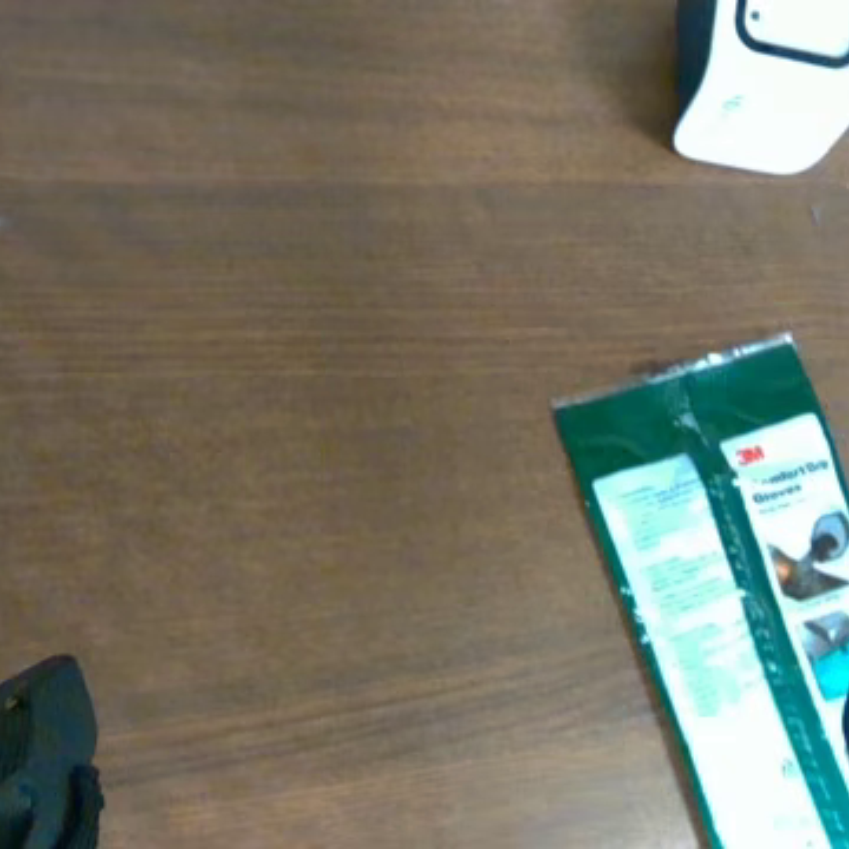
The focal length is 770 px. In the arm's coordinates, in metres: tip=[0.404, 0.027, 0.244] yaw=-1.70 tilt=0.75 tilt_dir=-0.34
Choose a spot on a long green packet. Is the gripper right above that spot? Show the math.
Long green packet: pixel (699, 446)
Spot straight below the gripper: (358, 655)
Error right in the image ≈ 0.162 m
Error up in the image ≈ 0.101 m
Image right, in the arm's axes = (cos(yaw), sin(yaw)) = (cos(-1.70), sin(-1.70)) = (-0.129, -0.992)
Image up, in the arm's axes = (-sin(yaw), cos(yaw)) = (0.992, -0.129)
Move = error right · image right + error up · image up = 0.162 · (-0.129, -0.992) + 0.101 · (0.992, -0.129) = (0.079, -0.174) m
Target = tip + move = (0.404, 0.027) + (0.079, -0.174) = (0.483, -0.147) m
Distance to move = √(0.079² + (-0.174)²) = 0.191 m
Lined up (within 0.02 m)? 0.191 ≥ 0.02, so no
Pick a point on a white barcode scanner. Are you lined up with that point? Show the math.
White barcode scanner: pixel (772, 55)
Spot straight below the gripper: (358, 655)
Error right in the image ≈ 0.188 m
Error up in the image ≈ 0.292 m
Image right, in the arm's axes = (cos(yaw), sin(yaw)) = (cos(-1.70), sin(-1.70)) = (-0.129, -0.992)
Image up, in the arm's axes = (-sin(yaw), cos(yaw)) = (0.992, -0.129)
Move = error right · image right + error up · image up = 0.188 · (-0.129, -0.992) + 0.292 · (0.992, -0.129) = (0.265, -0.224) m
Target = tip + move = (0.404, 0.027) + (0.265, -0.224) = (0.669, -0.197) m
Distance to move = √(0.265² + (-0.224)²) = 0.347 m
Lined up (within 0.02 m)? 0.347 ≥ 0.02, so no
